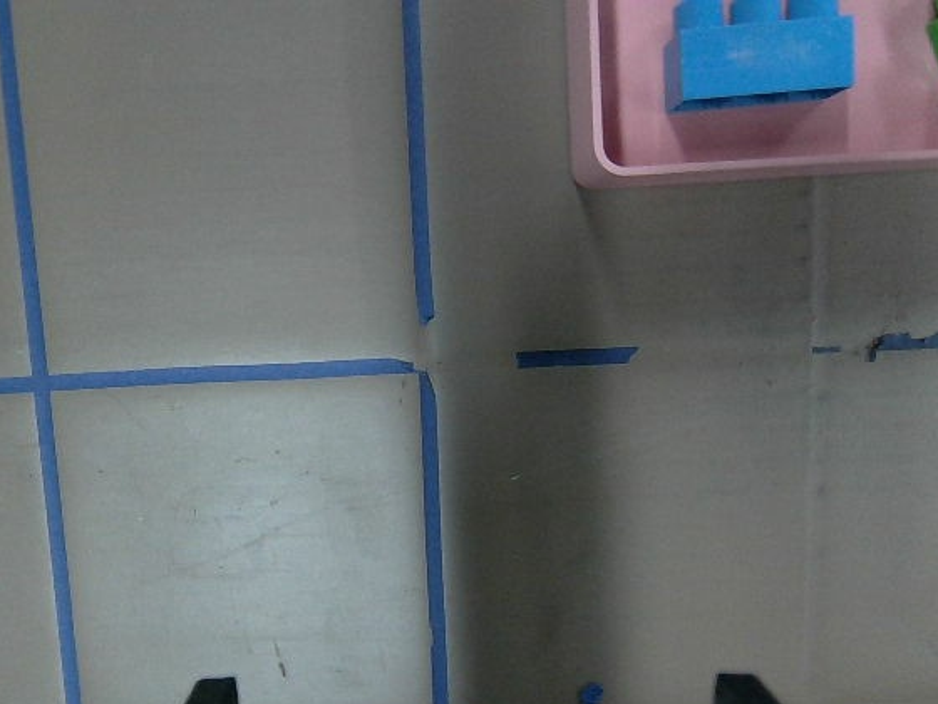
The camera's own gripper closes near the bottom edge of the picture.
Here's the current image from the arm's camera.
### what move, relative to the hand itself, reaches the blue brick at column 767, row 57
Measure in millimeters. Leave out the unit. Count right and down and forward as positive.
(+178, -218, +296)

